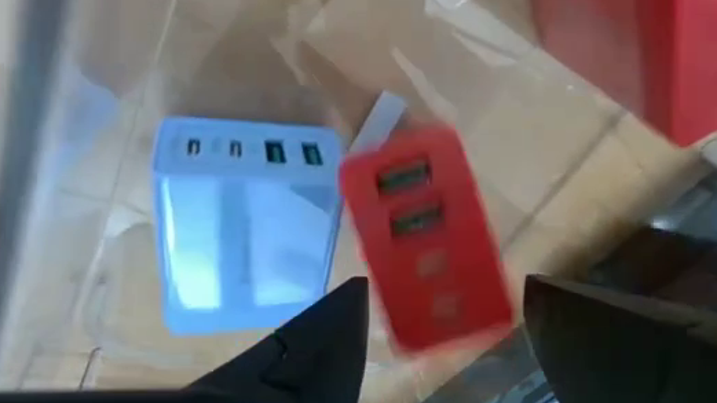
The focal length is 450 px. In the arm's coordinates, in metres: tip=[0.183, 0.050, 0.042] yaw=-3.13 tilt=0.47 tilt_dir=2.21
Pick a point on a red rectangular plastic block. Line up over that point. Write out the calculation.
Red rectangular plastic block: at (409, 190)
Where the gripper would land: (452, 297)
Error right in the image: about -0.007 m
Error up in the image: about 0.024 m
Image right, in the arm's axes = (cos(yaw), sin(yaw)) = (cos(-3.13), sin(-3.13)) = (-1.000, -0.012)
Image up, in the arm's axes = (-sin(yaw), cos(yaw)) = (0.012, -1.000)
Move = error right * image right + error up * image up = -0.007 * (-1.000, -0.012) + 0.024 * (0.012, -1.000) = (0.007, -0.024) m
New position = tip + move = (0.183, 0.050) + (0.007, -0.024) = (0.190, 0.026) m
Length of the move = sqrt(0.007^2 + (-0.024)^2) = 0.025 m
Lined up already (within 0.02 m)? 0.025 >= 0.02, so no
